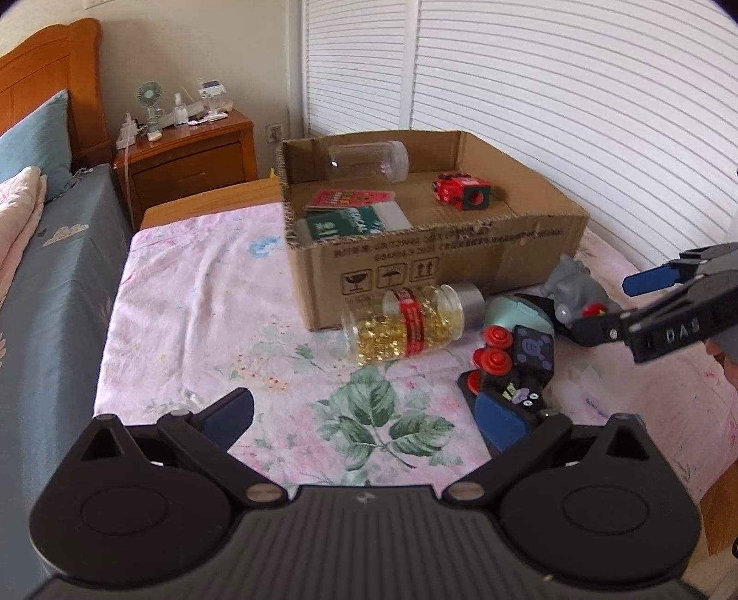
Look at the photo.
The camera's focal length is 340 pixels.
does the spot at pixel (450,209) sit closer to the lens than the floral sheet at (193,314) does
no

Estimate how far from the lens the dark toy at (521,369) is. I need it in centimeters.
18.8 cm

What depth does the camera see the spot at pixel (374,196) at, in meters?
0.348 m

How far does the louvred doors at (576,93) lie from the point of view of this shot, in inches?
15.8 in

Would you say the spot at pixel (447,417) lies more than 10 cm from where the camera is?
yes

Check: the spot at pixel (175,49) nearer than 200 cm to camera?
yes

